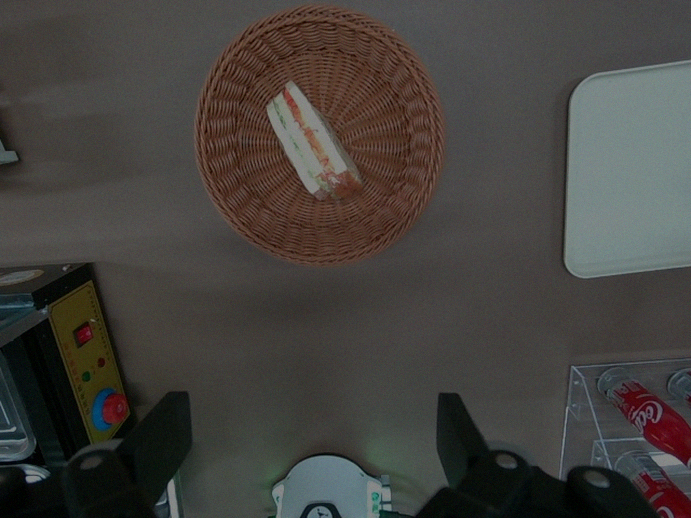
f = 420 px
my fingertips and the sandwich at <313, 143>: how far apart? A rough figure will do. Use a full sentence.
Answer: The gap from the gripper tips to the sandwich at <313, 143> is around 0.33 meters.
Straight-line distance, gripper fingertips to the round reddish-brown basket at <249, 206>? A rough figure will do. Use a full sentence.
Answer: The distance from the fingertips to the round reddish-brown basket at <249, 206> is 0.41 meters.
